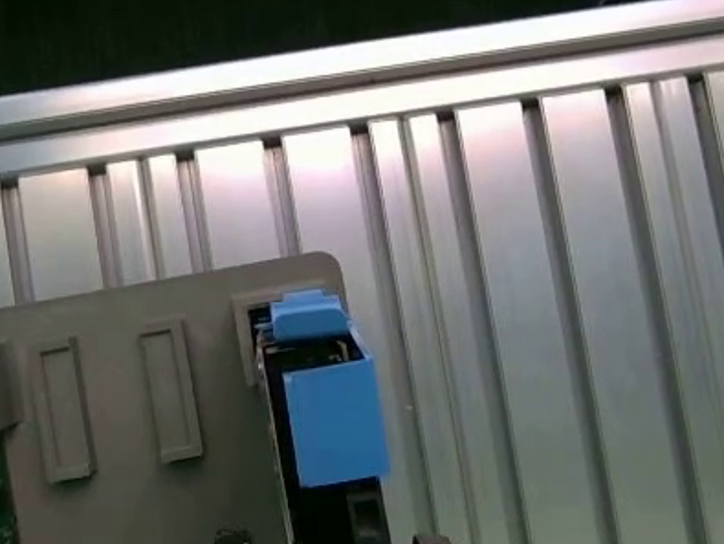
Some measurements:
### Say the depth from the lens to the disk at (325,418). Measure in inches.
~6.4 in.

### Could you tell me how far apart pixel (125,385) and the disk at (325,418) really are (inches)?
~6.5 in.

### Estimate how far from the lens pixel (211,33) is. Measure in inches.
~43.5 in.

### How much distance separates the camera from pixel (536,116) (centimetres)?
~34.2 cm.

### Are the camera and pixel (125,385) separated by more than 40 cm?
No.

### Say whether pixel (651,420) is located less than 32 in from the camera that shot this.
Yes.

